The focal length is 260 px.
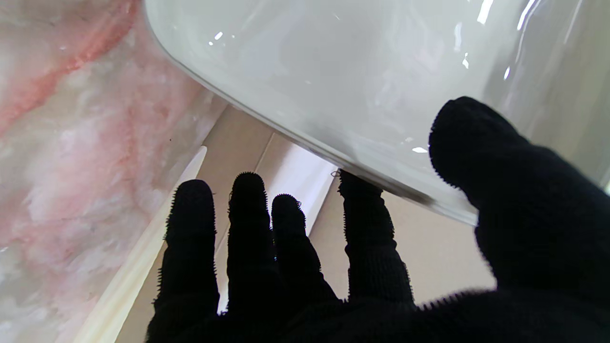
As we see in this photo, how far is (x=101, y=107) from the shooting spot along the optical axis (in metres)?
0.186

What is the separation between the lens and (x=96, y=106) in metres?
0.183

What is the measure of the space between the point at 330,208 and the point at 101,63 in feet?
0.674

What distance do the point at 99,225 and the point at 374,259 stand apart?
253 mm

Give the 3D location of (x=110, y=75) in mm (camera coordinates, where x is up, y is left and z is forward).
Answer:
(67, 138, 182)

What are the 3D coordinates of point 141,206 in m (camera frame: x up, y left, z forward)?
(-0.037, 0.170, 0.265)

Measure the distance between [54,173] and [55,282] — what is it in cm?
11.0

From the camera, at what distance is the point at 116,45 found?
0.176m

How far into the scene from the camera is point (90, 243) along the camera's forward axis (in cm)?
23.3

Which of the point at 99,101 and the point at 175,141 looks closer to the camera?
the point at 99,101

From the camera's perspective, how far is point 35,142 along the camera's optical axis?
16.2 centimetres

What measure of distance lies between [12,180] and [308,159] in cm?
21.5

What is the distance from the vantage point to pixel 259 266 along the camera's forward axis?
93 millimetres

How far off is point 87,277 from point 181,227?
23.6 centimetres

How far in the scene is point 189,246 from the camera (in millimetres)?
95

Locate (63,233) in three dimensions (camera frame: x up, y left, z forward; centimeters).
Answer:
(-5.1, 19.6, 20.7)

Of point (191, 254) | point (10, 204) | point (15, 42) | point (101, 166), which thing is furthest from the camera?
point (101, 166)

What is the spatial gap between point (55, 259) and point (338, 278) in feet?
0.768

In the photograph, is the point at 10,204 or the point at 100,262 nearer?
the point at 10,204

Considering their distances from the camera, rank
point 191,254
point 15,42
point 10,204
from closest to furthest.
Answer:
point 191,254 < point 15,42 < point 10,204

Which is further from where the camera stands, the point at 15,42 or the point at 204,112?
the point at 204,112

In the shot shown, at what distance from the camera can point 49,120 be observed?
162 mm

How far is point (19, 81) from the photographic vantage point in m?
0.141
